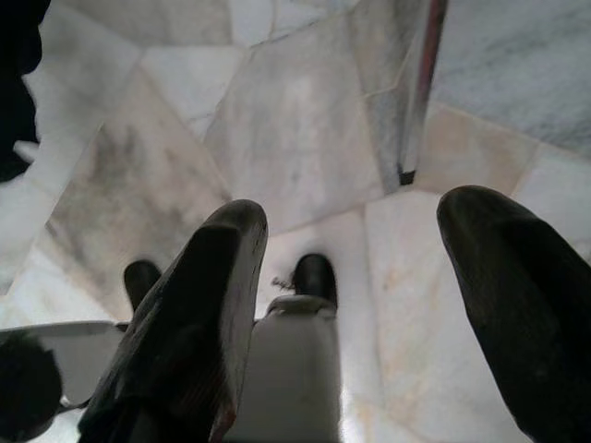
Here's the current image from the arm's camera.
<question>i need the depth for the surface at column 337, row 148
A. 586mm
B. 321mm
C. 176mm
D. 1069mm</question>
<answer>A</answer>
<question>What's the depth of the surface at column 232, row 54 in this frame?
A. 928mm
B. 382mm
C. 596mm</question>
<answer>C</answer>
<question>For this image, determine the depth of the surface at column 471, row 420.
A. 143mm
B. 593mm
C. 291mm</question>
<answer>B</answer>
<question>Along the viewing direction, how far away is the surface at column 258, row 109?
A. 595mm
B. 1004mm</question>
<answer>A</answer>
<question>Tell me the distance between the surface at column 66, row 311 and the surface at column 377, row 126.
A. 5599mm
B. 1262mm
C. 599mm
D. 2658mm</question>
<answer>C</answer>
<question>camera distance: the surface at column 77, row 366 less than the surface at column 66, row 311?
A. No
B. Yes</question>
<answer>B</answer>
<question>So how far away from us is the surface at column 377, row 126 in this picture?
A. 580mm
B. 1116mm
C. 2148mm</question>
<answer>A</answer>
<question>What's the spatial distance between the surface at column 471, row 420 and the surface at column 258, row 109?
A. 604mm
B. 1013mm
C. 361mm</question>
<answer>A</answer>
